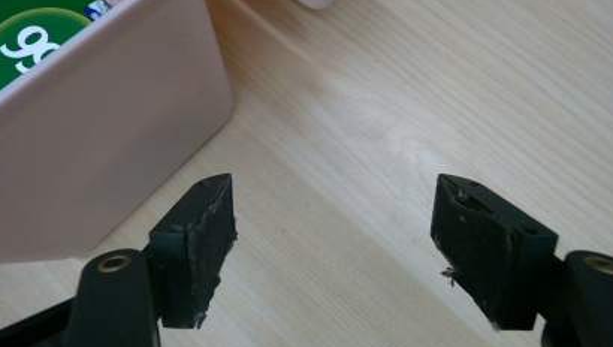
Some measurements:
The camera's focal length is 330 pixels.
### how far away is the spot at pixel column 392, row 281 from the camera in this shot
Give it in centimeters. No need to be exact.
20

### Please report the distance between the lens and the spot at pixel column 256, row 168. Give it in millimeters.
214

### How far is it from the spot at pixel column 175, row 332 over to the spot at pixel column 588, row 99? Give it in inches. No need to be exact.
13

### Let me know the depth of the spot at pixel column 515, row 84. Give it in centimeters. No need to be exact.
24

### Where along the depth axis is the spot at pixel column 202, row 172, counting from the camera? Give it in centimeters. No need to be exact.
21

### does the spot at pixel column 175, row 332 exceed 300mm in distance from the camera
Nope

